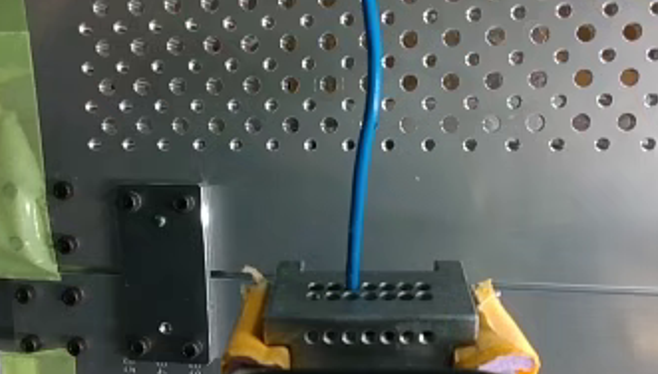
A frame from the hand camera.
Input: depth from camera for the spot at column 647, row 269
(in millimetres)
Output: 277
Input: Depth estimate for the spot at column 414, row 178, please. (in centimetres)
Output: 29.6
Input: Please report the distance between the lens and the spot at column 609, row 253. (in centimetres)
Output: 28.0
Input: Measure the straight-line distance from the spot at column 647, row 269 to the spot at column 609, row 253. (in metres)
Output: 0.019
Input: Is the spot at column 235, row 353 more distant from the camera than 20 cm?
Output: no
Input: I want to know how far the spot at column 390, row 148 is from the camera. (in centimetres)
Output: 30.1
